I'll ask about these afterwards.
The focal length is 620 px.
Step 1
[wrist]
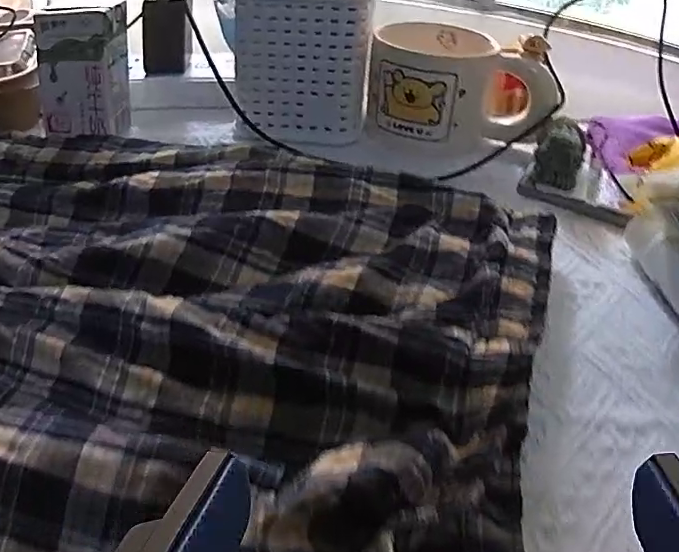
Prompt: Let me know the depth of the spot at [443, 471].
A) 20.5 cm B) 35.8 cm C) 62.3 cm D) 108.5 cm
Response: A)

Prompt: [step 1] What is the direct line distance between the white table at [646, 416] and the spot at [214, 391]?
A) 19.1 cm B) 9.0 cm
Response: A)

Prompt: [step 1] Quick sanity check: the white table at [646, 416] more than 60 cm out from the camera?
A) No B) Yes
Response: A)

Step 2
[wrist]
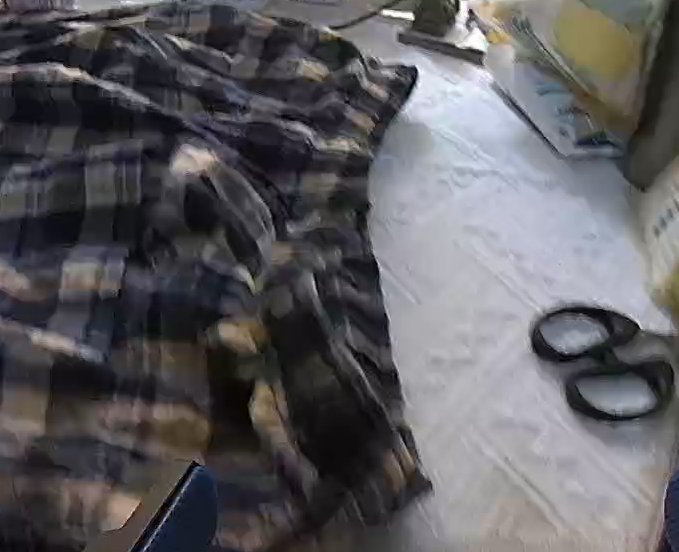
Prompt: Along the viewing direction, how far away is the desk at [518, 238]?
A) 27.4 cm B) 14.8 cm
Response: A)

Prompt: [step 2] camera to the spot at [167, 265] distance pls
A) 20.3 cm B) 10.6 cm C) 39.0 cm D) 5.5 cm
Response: A)

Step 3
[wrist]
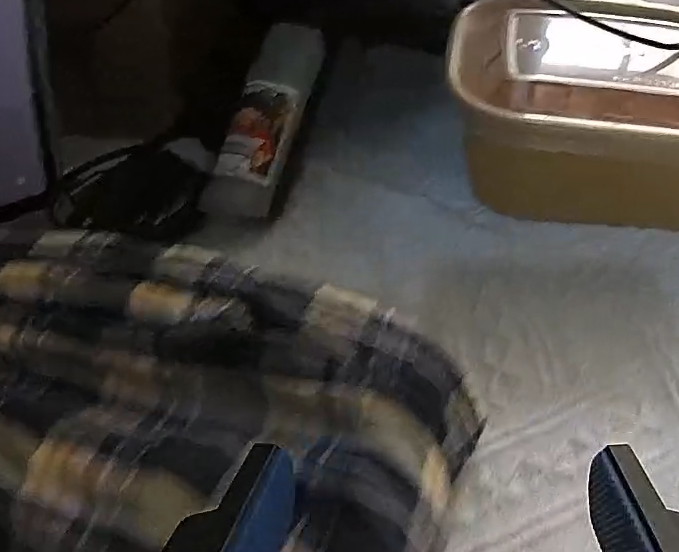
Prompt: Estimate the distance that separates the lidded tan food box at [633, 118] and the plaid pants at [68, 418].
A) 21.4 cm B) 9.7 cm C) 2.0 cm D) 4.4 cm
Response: A)

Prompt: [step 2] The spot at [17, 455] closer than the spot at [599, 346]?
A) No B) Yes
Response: B)

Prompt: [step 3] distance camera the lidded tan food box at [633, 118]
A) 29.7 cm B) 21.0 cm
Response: B)

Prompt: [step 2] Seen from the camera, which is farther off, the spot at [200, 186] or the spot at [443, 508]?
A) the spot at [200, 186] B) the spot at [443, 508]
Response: A)

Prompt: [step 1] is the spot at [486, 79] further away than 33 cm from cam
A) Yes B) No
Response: A)

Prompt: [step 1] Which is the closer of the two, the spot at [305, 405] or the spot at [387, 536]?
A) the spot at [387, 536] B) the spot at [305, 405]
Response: A)

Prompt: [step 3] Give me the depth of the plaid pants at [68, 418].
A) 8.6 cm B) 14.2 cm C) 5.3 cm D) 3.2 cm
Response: B)

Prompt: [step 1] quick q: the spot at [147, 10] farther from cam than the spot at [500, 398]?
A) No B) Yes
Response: B)

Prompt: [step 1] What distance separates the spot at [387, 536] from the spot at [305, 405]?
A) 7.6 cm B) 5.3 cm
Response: A)

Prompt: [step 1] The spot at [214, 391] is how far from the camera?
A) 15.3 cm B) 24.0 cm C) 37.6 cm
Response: B)

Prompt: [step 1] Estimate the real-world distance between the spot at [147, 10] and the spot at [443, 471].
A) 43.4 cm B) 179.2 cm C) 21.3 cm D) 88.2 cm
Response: A)

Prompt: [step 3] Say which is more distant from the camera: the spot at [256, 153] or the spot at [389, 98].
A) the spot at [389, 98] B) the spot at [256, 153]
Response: A)

